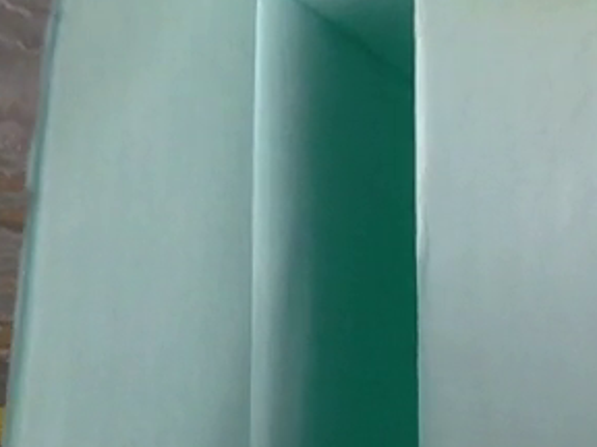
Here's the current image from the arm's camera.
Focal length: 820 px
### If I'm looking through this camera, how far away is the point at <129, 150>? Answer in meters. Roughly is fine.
The depth of the point at <129, 150> is 0.07 m.

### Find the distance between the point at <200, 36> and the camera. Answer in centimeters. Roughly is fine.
The distance between the lens and the point at <200, 36> is 8 cm.

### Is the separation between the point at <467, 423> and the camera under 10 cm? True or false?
true

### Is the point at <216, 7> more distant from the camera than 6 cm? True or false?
true

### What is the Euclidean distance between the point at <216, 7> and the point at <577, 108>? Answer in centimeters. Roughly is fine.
A straight line from the point at <216, 7> to the point at <577, 108> would be 4 cm long.

